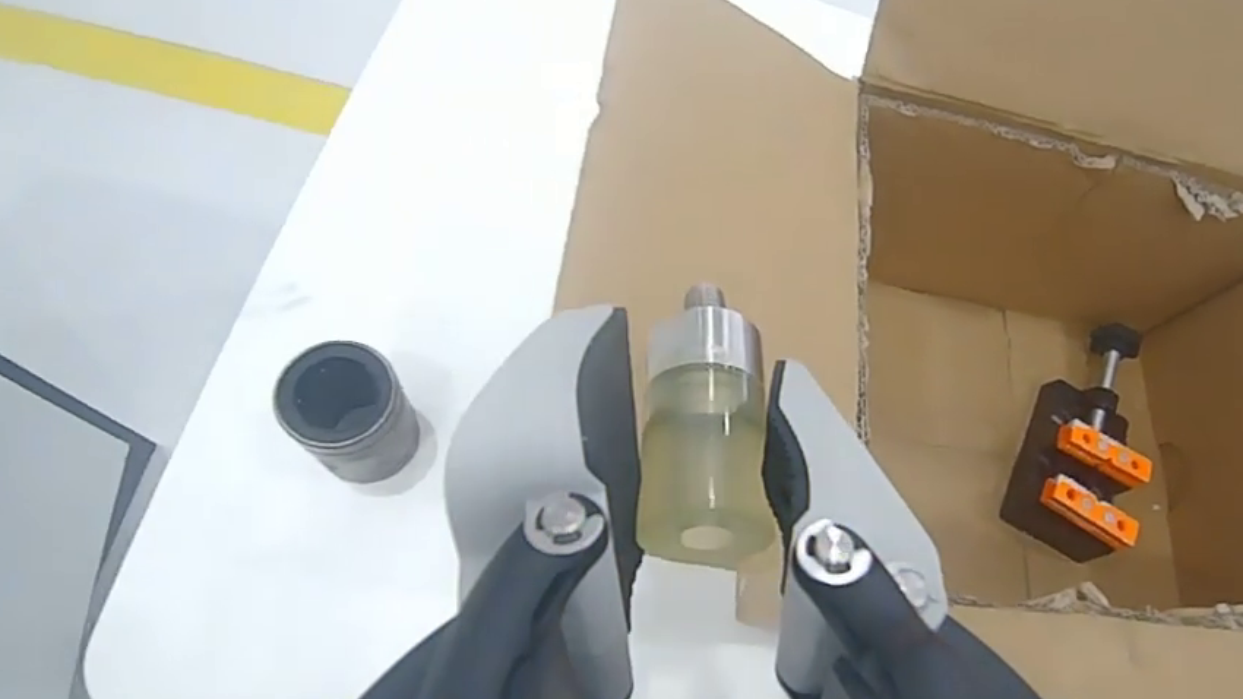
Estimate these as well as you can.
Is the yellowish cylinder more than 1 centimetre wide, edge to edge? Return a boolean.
True
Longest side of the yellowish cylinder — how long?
Estimated 5.2 centimetres.
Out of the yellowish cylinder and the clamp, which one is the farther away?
The more distant is the clamp.
